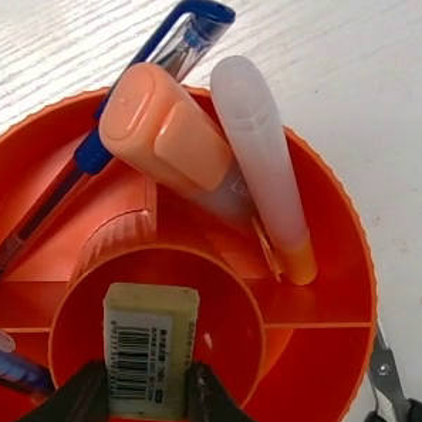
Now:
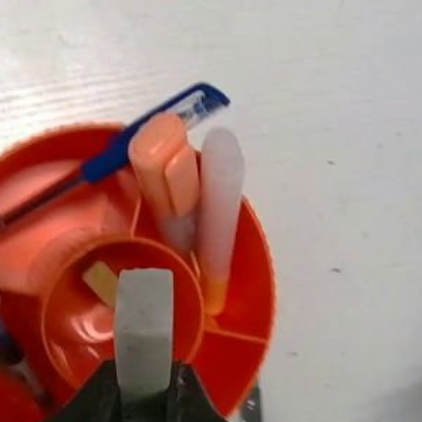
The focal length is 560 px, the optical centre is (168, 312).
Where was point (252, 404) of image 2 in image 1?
[385, 369]
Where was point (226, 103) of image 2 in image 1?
[230, 19]
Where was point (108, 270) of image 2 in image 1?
[127, 288]
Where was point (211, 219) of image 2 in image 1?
[256, 180]
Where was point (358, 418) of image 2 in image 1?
out of view
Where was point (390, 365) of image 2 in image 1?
out of view
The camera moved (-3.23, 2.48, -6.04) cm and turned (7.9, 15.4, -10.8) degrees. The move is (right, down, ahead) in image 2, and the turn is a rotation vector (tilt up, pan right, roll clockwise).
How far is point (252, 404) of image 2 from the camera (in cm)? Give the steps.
In image 1: (385, 369)
Lens distortion: small
Corrected for the turn = (385, 369) rotated by (-7.9, -15.4, 10.8) degrees = (208, 468)
Disparity in y = 468 - 404 = 64 px
Pixels from centre = 468 - 312 = 156 px
Depth = (focal length × move down - pixels from centre × move ahead) / disparity = (560 × 2.48 - 156 × (-6.04)) / 64 = (1388.8 - (-942.24)) / 64 = 2331.04 / 64 = 36.4 cm
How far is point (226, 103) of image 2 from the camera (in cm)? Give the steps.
In image 1: (230, 19)
Lens distortion: small
Corrected for the turn = (230, 19) rotated by (-7.9, -15.4, 10.8) degrees = (124, 114)
Disparity in x = 124 - 226 = -102 px
Pixels from centre = 124 - 168 = -44 px
Depth = (focal length × move right - pixels from centre × move ahead) / disparity = (560 × (-3.23) - (-44) × (-6.04)) / (-102) = (-1808.8 - 265.76) / (-102) = -2074.56 / (-102) = 20.3 cm
